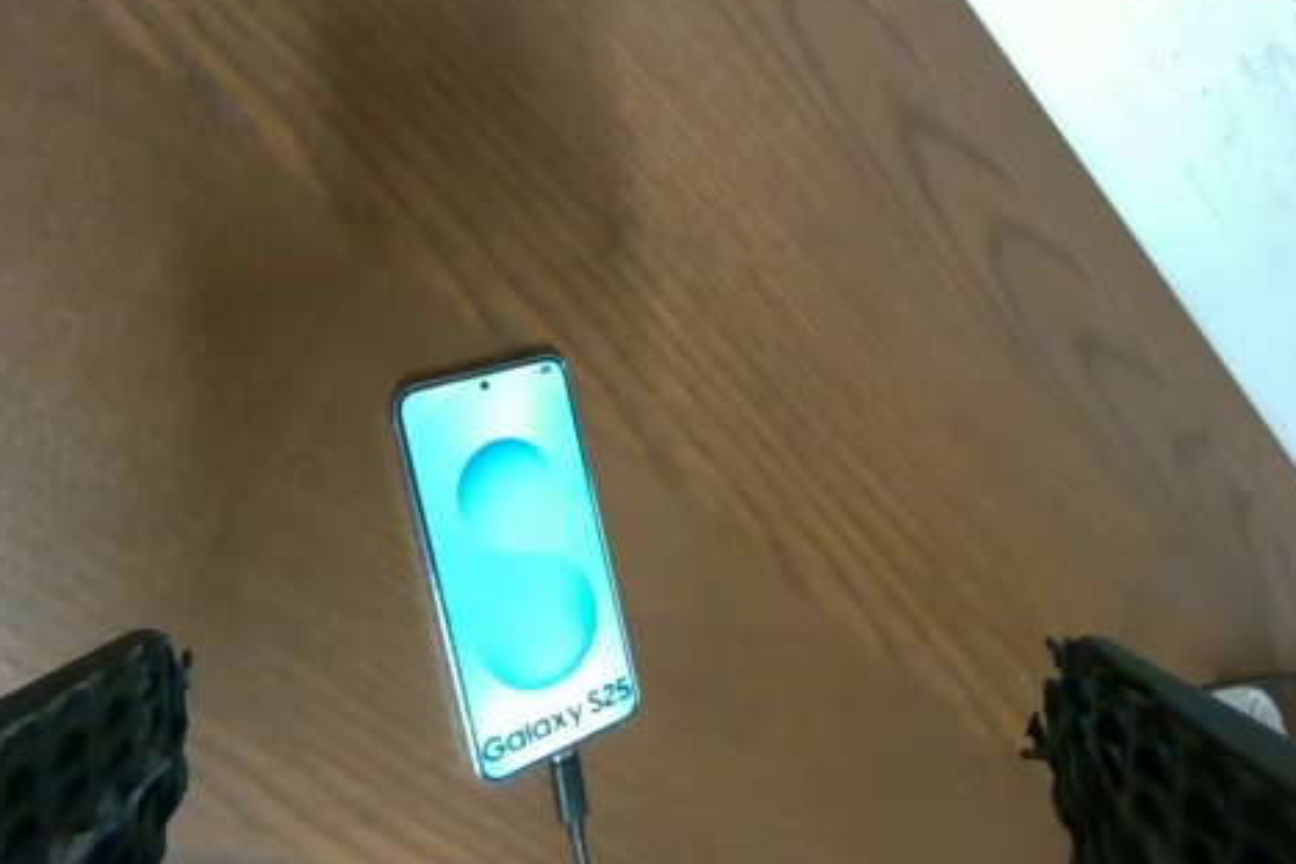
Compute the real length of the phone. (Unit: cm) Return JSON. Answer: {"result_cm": 15}
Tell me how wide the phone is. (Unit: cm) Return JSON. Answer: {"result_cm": 7}
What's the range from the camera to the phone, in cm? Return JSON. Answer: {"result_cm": 33}
